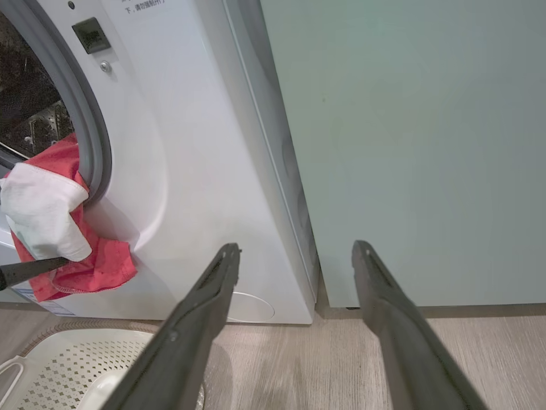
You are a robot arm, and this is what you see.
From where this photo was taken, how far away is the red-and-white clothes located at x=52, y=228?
The camera is 31.3cm from the red-and-white clothes located at x=52, y=228.
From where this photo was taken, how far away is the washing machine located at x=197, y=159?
The camera is 25.9cm from the washing machine located at x=197, y=159.
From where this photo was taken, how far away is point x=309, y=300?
The camera is 43.4cm from point x=309, y=300.
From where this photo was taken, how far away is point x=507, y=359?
The camera is 37.5cm from point x=507, y=359.
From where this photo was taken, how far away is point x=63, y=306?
The camera is 59.4cm from point x=63, y=306.
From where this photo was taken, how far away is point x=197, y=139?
The camera is 24.4cm from point x=197, y=139.
